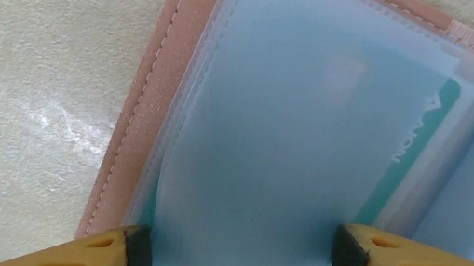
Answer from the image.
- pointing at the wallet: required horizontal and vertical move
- 1.4 centimeters right and 3.8 centimeters up
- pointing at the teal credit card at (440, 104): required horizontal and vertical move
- 4.3 centimeters right and 3.7 centimeters up
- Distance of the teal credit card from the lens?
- 8.1 centimeters
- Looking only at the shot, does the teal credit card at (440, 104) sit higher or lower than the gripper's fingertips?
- higher
